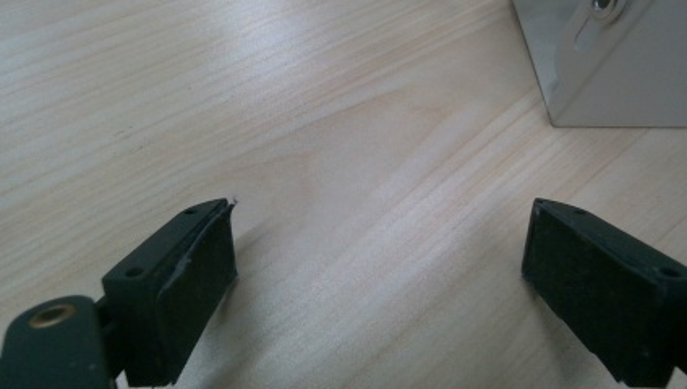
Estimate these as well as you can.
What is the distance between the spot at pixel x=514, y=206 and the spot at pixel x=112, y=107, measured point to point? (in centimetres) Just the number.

16.2

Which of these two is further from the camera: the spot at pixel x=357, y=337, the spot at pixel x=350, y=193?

spot at pixel x=350, y=193

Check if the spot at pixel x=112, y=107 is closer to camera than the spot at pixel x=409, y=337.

no

